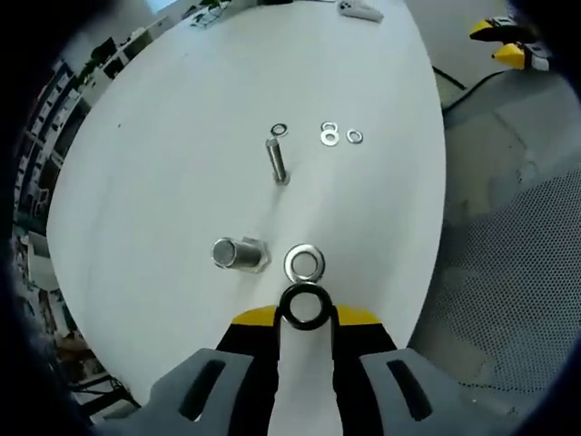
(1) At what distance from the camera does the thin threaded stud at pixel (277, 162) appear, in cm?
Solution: approx. 14.9 cm
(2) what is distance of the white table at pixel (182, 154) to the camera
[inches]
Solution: approx. 7.9 in
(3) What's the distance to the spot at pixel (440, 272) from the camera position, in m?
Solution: approx. 0.168 m
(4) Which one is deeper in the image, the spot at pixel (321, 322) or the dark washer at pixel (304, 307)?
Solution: the dark washer at pixel (304, 307)
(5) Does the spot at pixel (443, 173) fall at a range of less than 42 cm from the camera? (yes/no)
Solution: yes
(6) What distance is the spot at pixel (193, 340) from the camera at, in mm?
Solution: approx. 156 mm
